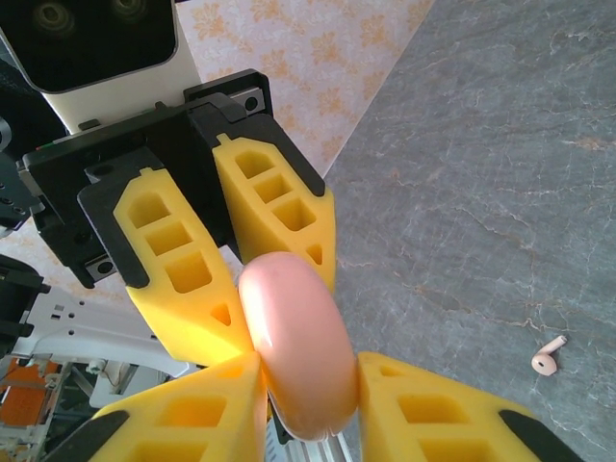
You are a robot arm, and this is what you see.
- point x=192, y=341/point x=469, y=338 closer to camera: point x=192, y=341
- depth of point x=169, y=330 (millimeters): 98
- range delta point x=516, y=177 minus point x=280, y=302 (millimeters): 284
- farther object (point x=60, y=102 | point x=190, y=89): point x=190, y=89
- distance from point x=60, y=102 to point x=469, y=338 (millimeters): 355
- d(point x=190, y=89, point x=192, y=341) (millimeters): 100
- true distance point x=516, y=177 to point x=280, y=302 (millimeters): 359
